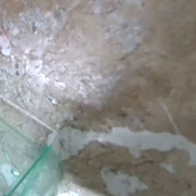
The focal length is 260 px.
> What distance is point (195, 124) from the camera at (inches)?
3.5 inches.
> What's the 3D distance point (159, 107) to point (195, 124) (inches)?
0.4 inches.
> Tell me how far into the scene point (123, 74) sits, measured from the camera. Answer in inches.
3.5 inches.
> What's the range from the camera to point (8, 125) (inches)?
4.3 inches.
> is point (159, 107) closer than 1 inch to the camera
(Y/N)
N.
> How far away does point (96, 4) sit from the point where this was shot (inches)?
3.2 inches.
